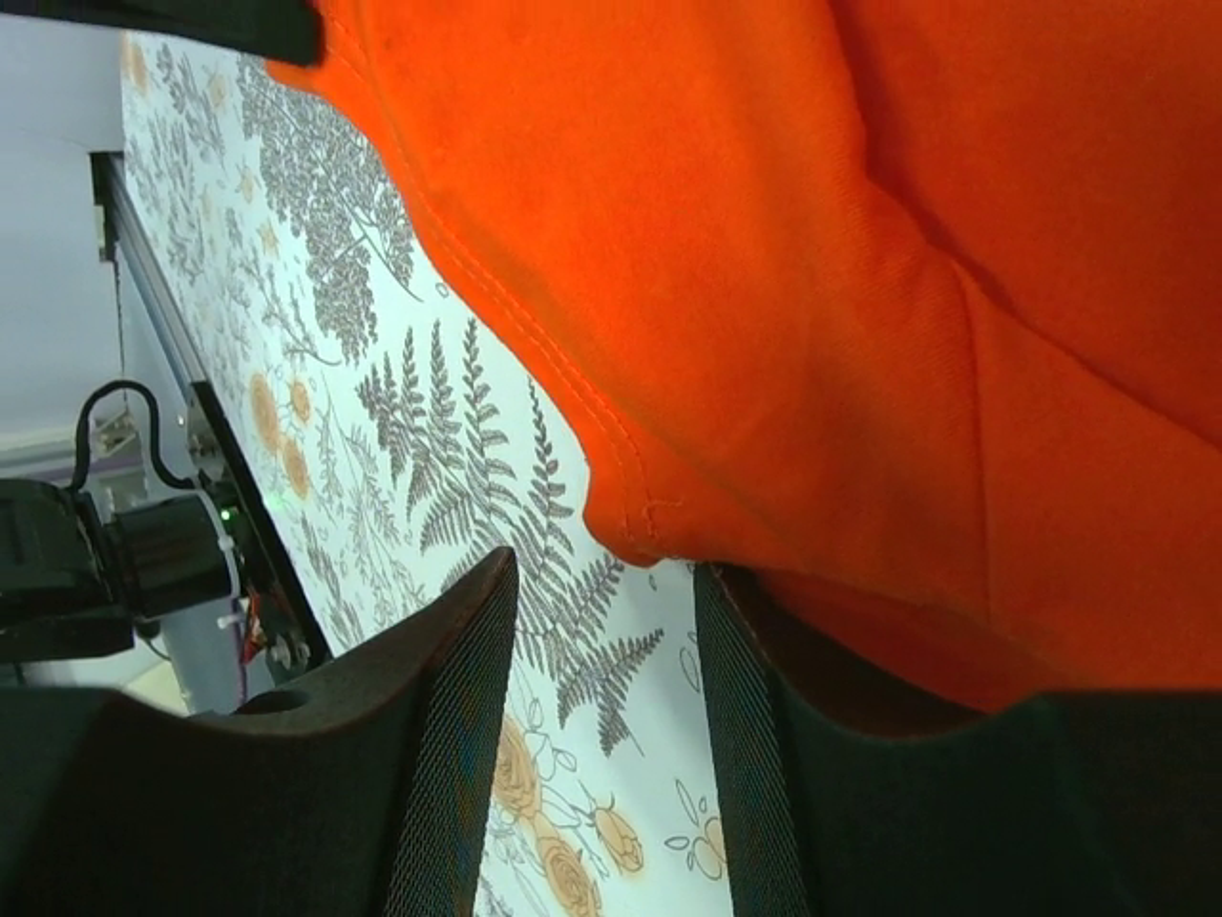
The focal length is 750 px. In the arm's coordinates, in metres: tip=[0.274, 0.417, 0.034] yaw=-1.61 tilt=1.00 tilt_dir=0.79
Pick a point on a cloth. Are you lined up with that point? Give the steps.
Cloth: at (854, 276)
Going straight down, the gripper lands at: (623, 557)
Error right in the image ~ 0.055 m
Error up in the image ~ 0.056 m
Image right, in the arm's axes = (cos(yaw), sin(yaw)) = (cos(-1.61), sin(-1.61)) = (-0.039, -0.999)
Image up, in the arm's axes = (-sin(yaw), cos(yaw)) = (0.999, -0.039)
Move = error right * image right + error up * image up = 0.055 * (-0.039, -0.999) + 0.056 * (0.999, -0.039) = (0.054, -0.057) m
New position = tip + move = (0.274, 0.417) + (0.054, -0.057) = (0.328, 0.360) m
Distance to move = sqrt(0.054**2 + (-0.057)**2) = 0.079 m
Lined up (within 0.02 m)? 0.079 >= 0.02, so no
